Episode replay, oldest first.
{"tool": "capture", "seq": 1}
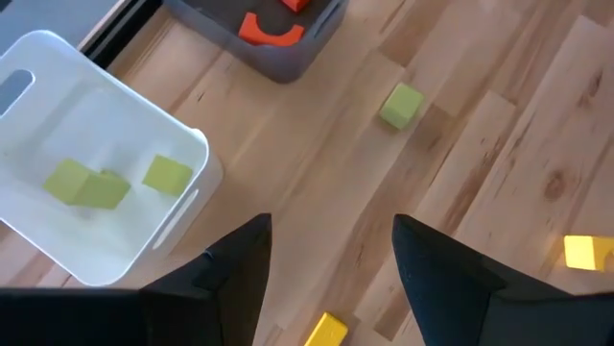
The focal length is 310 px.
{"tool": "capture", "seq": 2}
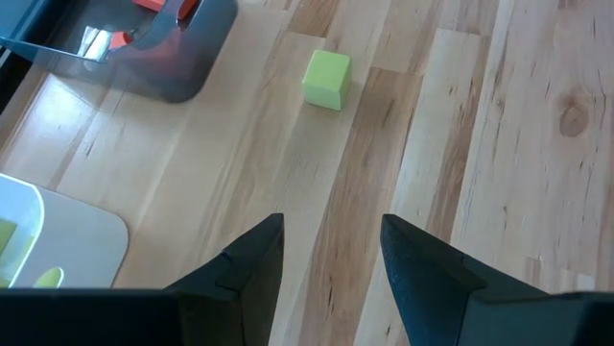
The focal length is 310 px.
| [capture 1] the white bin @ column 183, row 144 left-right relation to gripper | left |
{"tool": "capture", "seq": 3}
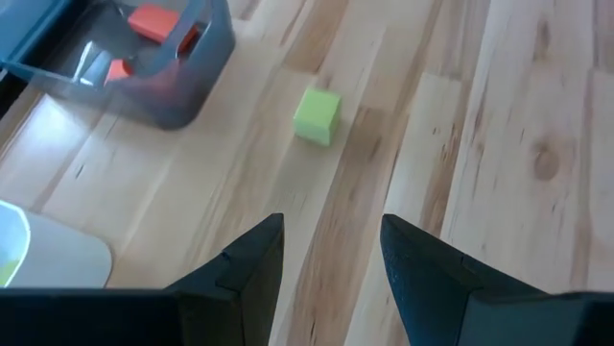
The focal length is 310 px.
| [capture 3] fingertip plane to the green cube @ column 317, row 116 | 138 mm |
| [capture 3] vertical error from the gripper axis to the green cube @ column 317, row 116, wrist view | up by 17 mm |
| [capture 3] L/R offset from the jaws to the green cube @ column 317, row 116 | left by 5 mm |
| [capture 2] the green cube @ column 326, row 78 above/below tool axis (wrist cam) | up by 45 mm |
